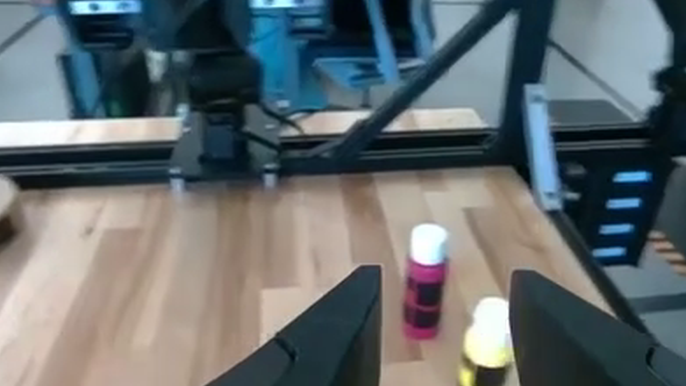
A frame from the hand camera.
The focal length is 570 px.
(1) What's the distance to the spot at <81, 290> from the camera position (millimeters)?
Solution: 536
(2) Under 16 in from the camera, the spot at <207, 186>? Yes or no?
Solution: no
